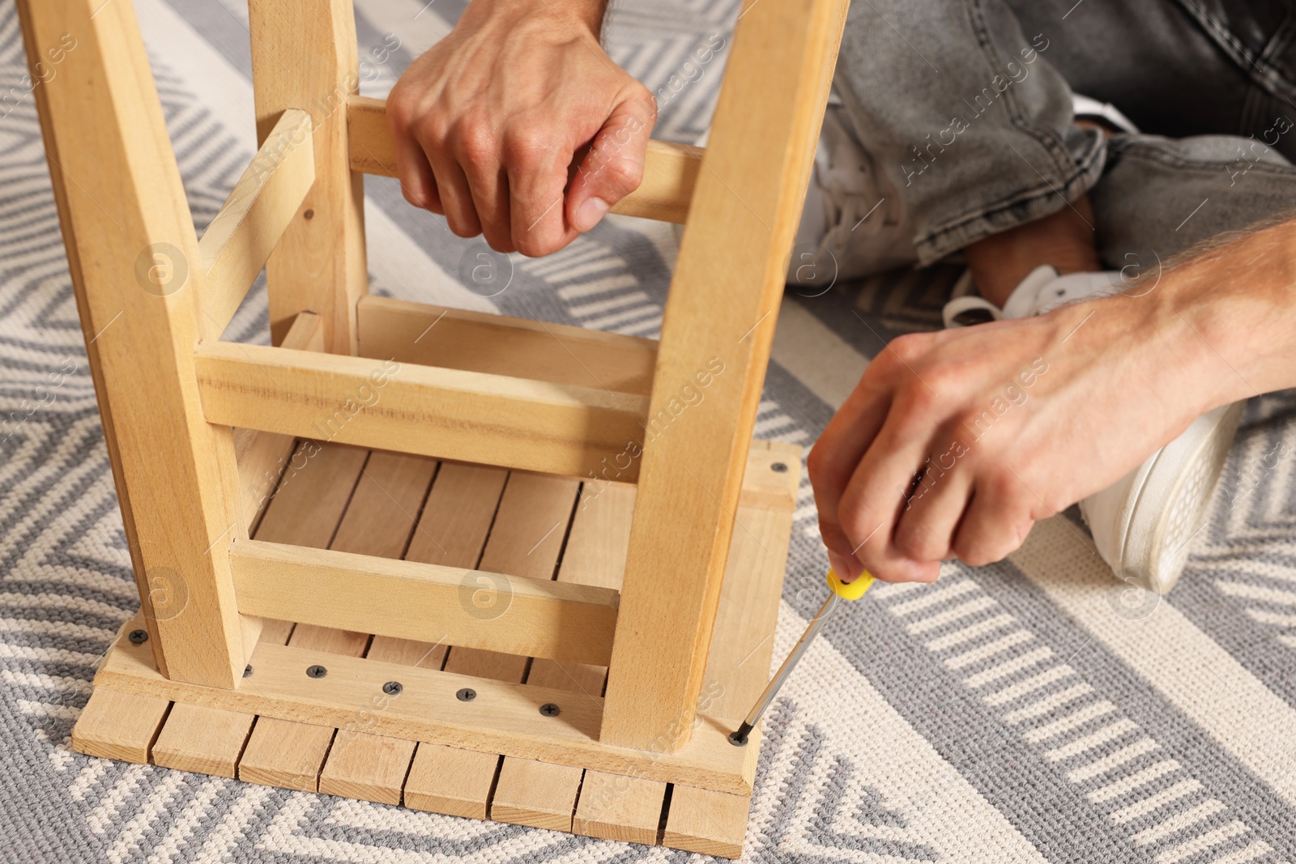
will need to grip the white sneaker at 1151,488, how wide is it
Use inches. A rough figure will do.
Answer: About 4 in.
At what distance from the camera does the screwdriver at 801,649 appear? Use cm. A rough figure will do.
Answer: About 77 cm.
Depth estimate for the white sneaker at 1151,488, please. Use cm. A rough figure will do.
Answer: About 88 cm.
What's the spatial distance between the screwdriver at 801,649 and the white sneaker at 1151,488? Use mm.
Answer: About 234 mm.
